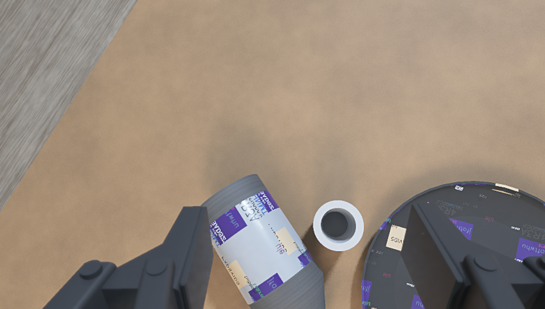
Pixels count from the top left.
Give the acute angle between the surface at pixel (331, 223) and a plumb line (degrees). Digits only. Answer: 90
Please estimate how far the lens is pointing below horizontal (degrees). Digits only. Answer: 77
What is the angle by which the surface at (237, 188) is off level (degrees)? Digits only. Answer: 28
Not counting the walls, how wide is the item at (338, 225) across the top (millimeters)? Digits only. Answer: 23
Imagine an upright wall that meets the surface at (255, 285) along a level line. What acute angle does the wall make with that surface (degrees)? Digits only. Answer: 67
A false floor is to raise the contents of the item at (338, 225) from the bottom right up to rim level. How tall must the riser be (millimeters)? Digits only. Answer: 47
